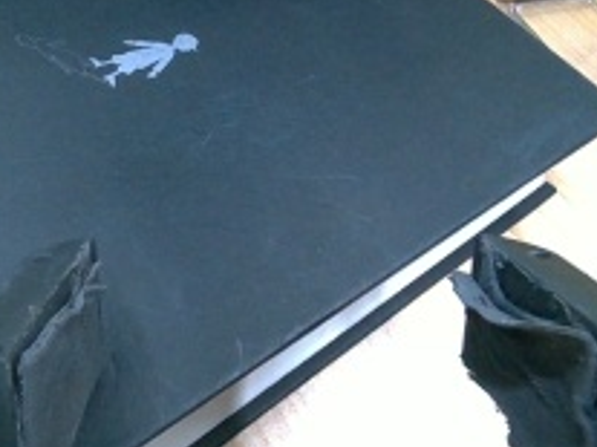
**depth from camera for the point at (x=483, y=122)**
Approximately 16.1 cm.

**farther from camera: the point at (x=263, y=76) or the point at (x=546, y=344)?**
The point at (x=263, y=76) is further away.

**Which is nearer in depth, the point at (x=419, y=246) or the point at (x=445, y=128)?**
Should be the point at (x=419, y=246).

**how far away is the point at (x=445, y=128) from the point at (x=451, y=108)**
I get 0.8 cm.

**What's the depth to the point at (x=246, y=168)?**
It's 13.4 cm away.

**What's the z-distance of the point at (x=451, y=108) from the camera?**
The depth is 16.1 cm.

